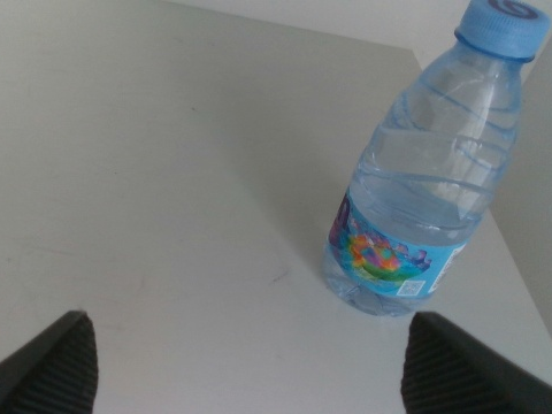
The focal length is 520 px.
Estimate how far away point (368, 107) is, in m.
0.476
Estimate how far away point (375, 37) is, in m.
0.602
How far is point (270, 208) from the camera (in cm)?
34.6
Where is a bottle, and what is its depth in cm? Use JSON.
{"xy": [435, 159], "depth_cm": 22.8}
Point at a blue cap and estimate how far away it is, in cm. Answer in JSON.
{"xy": [504, 27], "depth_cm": 19.7}
